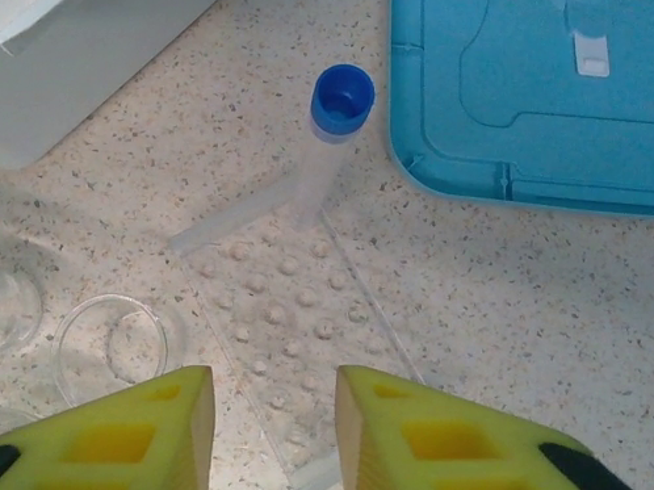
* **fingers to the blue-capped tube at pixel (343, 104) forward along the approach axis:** 5.8 centimetres
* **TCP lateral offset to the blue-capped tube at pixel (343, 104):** 1.7 centimetres to the right
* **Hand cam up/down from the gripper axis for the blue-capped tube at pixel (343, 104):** up
